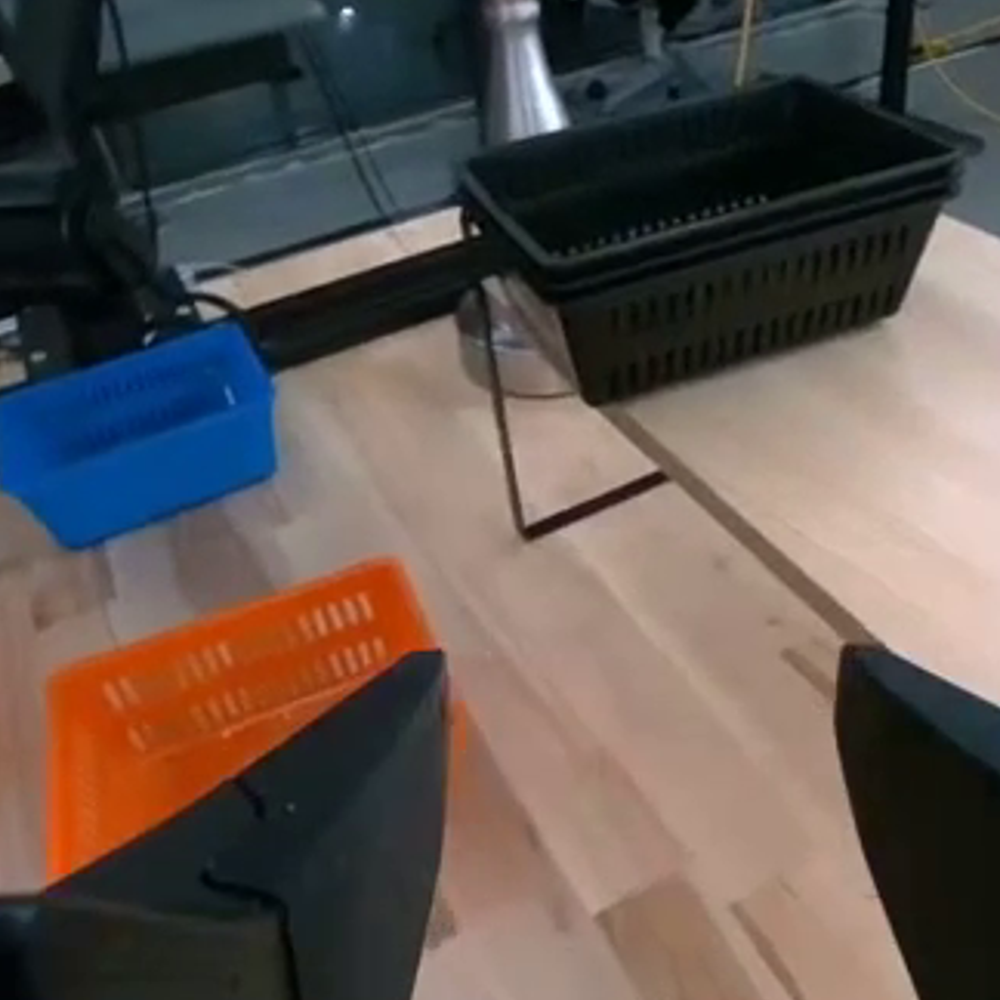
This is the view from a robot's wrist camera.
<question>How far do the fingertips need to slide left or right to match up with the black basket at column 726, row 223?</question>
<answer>That's 4.1 cm to the right.</answer>
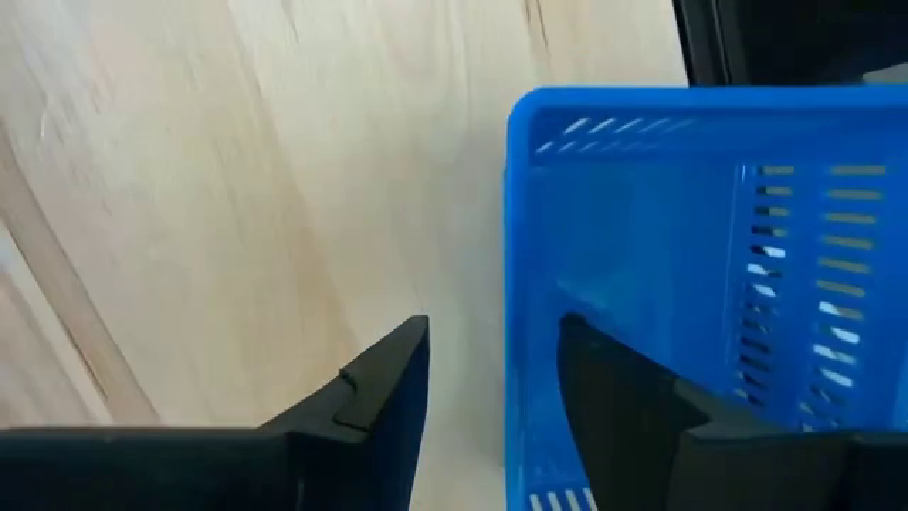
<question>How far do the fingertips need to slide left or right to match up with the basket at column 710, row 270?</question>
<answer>That's 9.1 cm to the right.</answer>
